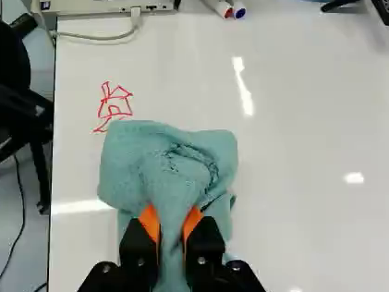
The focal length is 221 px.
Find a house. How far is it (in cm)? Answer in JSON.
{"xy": [114, 108], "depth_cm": 29.2}
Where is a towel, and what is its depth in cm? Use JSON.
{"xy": [169, 164], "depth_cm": 16.3}
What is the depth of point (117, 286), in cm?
11.5
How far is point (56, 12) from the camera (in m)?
0.333
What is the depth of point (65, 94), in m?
0.297
